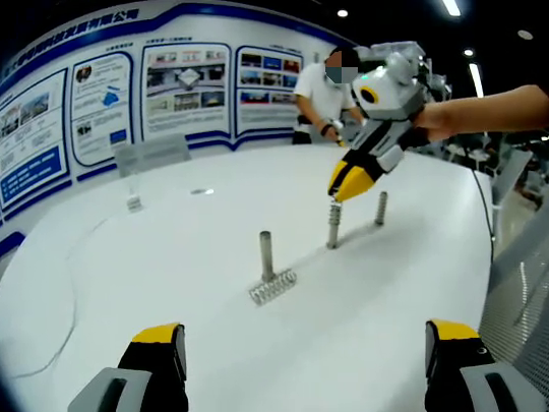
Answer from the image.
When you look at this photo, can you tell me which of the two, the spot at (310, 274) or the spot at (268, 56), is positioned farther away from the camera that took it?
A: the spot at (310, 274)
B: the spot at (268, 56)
B
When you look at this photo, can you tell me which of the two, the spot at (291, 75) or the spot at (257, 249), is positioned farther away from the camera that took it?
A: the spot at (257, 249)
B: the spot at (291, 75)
B
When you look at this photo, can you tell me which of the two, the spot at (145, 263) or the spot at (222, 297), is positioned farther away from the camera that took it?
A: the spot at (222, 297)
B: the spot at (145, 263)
B
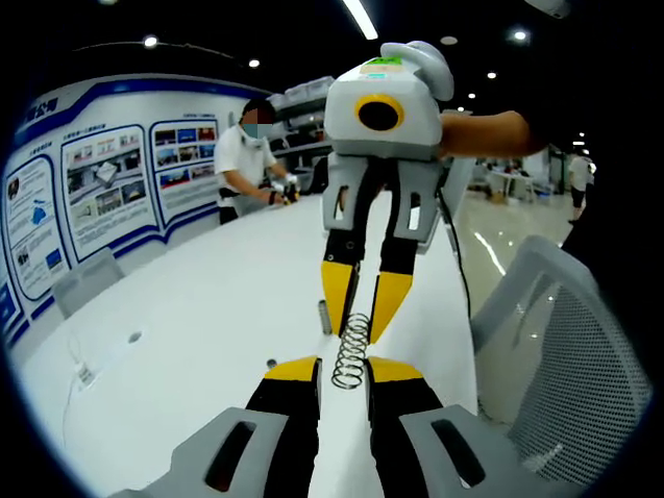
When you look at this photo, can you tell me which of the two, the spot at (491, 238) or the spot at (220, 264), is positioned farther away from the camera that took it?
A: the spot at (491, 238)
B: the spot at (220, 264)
A
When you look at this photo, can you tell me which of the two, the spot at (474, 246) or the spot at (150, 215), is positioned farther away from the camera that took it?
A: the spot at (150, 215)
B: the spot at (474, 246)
B
